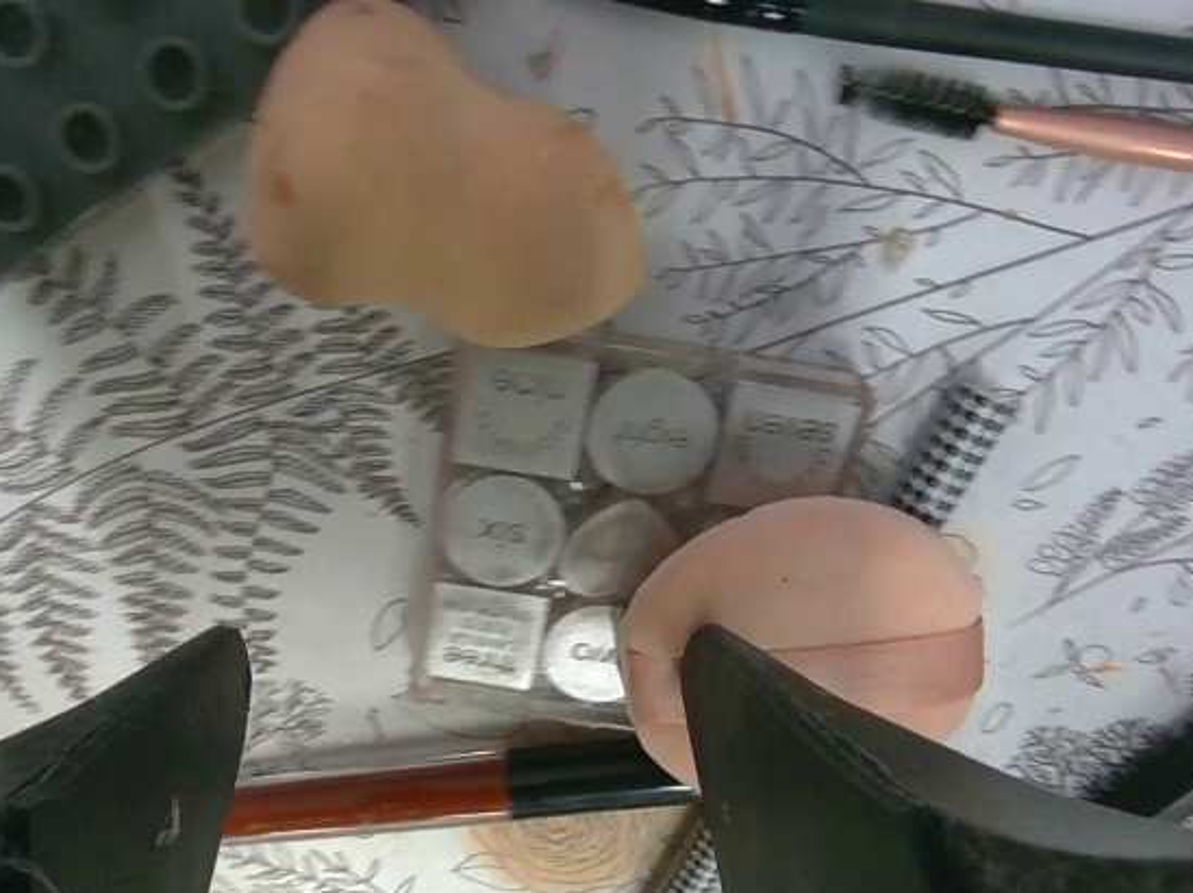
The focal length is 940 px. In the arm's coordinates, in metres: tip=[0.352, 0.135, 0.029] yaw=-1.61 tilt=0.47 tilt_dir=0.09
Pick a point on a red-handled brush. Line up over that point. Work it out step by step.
Red-handled brush: pixel (453, 787)
Going straight down, the gripper lands at: (470, 609)
Offset right in the image ≈ -0.003 m
Offset up in the image ≈ -0.041 m
Image right, in the arm's axes = (cos(yaw), sin(yaw)) = (cos(-1.61), sin(-1.61)) = (-0.039, -0.999)
Image up, in the arm's axes = (-sin(yaw), cos(yaw)) = (0.999, -0.039)
Move = offset right * image right + offset up * image up = -0.003 * (-0.039, -0.999) + (-0.041) * (0.999, -0.039) = (-0.041, 0.005) m
New position = tip + move = (0.352, 0.135) + (-0.041, 0.005) = (0.311, 0.140) m
Distance to move = sqrt((-0.041)^2 + 0.005^2) = 0.041 m
Already lined up (within 0.02 m)? 0.041 >= 0.02, so no
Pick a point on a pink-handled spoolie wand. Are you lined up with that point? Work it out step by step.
Pink-handled spoolie wand: pixel (1126, 137)
Going straight down, the gripper lands at: (470, 609)
Offset right in the image ≈ 0.093 m
Offset up in the image ≈ 0.075 m
Image right, in the arm's axes = (cos(yaw), sin(yaw)) = (cos(-1.61), sin(-1.61)) = (-0.039, -0.999)
Image up, in the arm's axes = (-sin(yaw), cos(yaw)) = (0.999, -0.039)
Move = offset right * image right + offset up * image up = 0.093 * (-0.039, -0.999) + 0.075 * (0.999, -0.039) = (0.071, -0.096) m
New position = tip + move = (0.352, 0.135) + (0.071, -0.096) = (0.423, 0.039) m
Distance to move = sqrt(0.071^2 + (-0.096)^2) = 0.119 m
Lined up (within 0.02 m)? 0.119 >= 0.02, so no
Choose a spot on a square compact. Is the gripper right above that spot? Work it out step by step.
Square compact: pixel (620, 518)
Going straight down, the gripper lands at: (470, 609)
Offset right in the image ≈ 0.025 m
Offset up in the image ≈ 0.018 m
Image right, in the arm's axes = (cos(yaw), sin(yaw)) = (cos(-1.61), sin(-1.61)) = (-0.039, -0.999)
Image up, in the arm's axes = (-sin(yaw), cos(yaw)) = (0.999, -0.039)
Move = offset right * image right + offset up * image up = 0.025 * (-0.039, -0.999) + 0.018 * (0.999, -0.039) = (0.017, -0.026) m
New position = tip + move = (0.352, 0.135) + (0.017, -0.026) = (0.369, 0.109) m
Distance to move = sqrt(0.017^2 + (-0.026)^2) = 0.031 m
Lined up (within 0.02 m)? 0.031 >= 0.02, so no
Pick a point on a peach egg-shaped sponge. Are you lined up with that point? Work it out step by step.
Peach egg-shaped sponge: pixel (839, 598)
Going straight down, the gripper lands at: (470, 609)
Offset right in the image ≈ 0.057 m
Offset up in the image ≈ 0.012 m
Image right, in the arm's axes = (cos(yaw), sin(yaw)) = (cos(-1.61), sin(-1.61)) = (-0.039, -0.999)
Image up, in the arm's axes = (-sin(yaw), cos(yaw)) = (0.999, -0.039)
Move = offset right * image right + offset up * image up = 0.057 * (-0.039, -0.999) + 0.012 * (0.999, -0.039) = (0.010, -0.057) m
New position = tip + move = (0.352, 0.135) + (0.010, -0.057) = (0.362, 0.078) m
Distance to move = sqrt(0.010^2 + (-0.057)^2) = 0.058 m
Lined up (within 0.02 m)? 0.058 >= 0.02, so no
